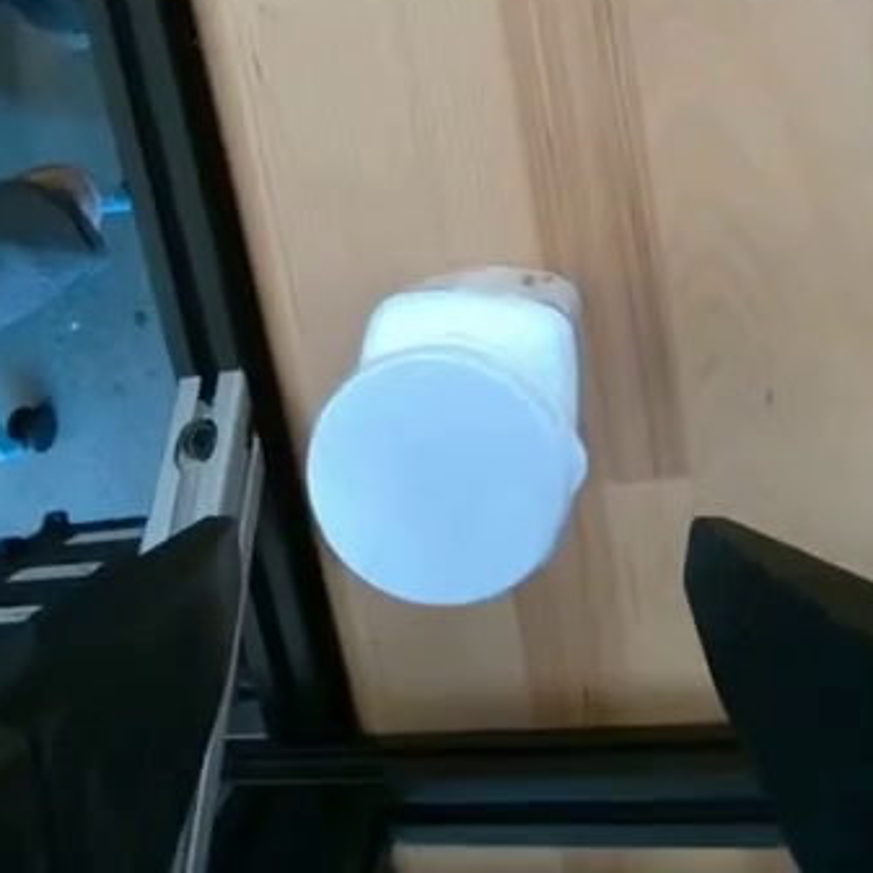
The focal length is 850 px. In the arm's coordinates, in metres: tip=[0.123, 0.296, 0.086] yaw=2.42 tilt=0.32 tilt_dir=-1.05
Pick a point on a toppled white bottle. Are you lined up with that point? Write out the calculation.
Toppled white bottle: at (446, 457)
Spot straight below the gripper: (503, 516)
Gap right in the image ≈ -0.008 m
Gap up in the image ≈ 0.008 m
Image right, in the arm's axes = (cos(yaw), sin(yaw)) = (cos(2.42), sin(2.42)) = (-0.751, 0.661)
Image up, in the arm's axes = (-sin(yaw), cos(yaw)) = (-0.661, -0.751)
Move = gap right × image right + gap up × image up = -0.008 × (-0.751, 0.661) + 0.008 × (-0.661, -0.751) = (0.001, -0.011) m
New position = tip + move = (0.123, 0.296) + (0.001, -0.011) = (0.124, 0.285) m
Length of the move = √(0.001² + (-0.011)²) = 0.011 m
Lined up (within 0.02 m)? 0.011 < 0.02, so yes
